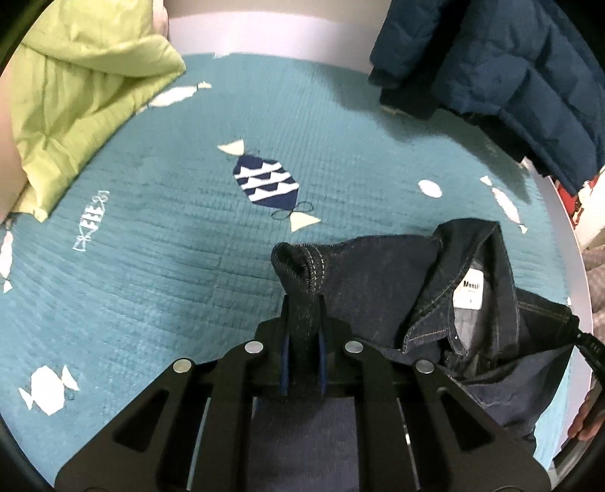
Say which is nearer to the lens: the point at column 374, row 354 or the teal quilt @ column 151, row 272. Answer: the point at column 374, row 354
Give me the depth of the point at column 161, row 128. (Unit: cm) Answer: about 30.5 centimeters
Where in the image can you see a dark denim garment? Answer: column 377, row 279
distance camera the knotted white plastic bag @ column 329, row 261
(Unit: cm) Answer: knotted white plastic bag not visible
